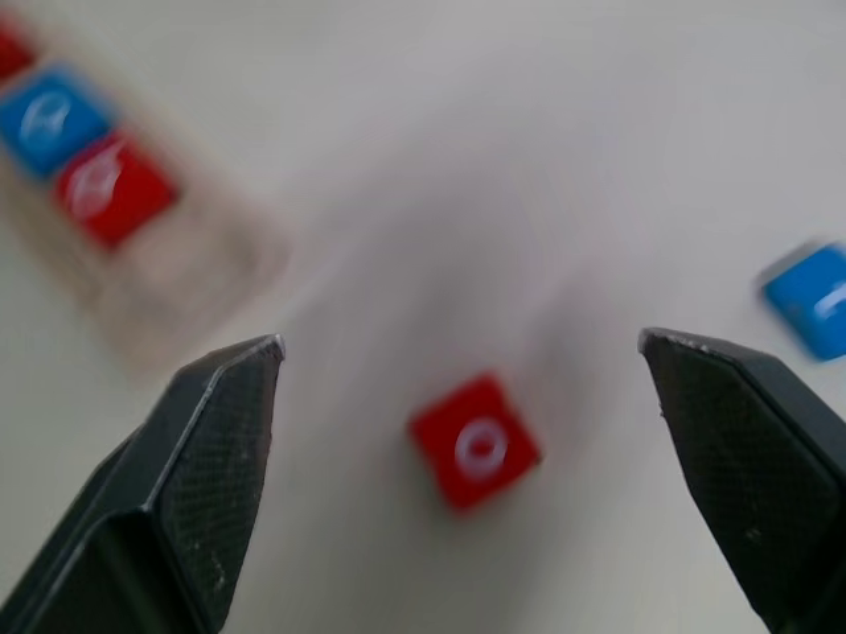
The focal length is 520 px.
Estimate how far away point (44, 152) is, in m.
0.170
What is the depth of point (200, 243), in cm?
17.6
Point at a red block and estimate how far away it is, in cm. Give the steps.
Pixel: (471, 435)
Edges: (445, 397), (501, 488)
Apparent size = √((501 − 445)² + (488 − 397)²) = 107 px
Real size ≈ 2.9 cm
Depth = focal length × real size / apparent size = 520 × 2.9 / 107 = 14.1 cm
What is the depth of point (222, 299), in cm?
17.0
